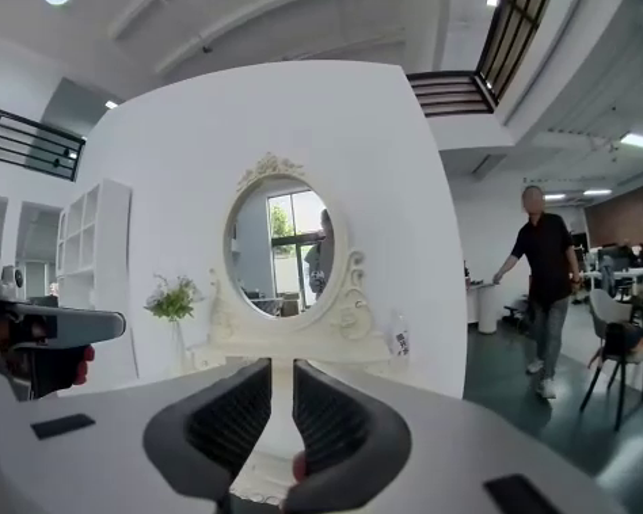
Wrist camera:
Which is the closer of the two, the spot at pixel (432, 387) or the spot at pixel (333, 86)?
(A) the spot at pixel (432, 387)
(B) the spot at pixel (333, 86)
(A) the spot at pixel (432, 387)
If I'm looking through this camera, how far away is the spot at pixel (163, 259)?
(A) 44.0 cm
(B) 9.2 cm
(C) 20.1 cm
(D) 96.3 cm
(D) 96.3 cm
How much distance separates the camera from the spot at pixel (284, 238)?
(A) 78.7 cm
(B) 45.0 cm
(A) 78.7 cm
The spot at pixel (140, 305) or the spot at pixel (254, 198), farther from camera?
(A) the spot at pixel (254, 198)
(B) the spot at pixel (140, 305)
(B) the spot at pixel (140, 305)
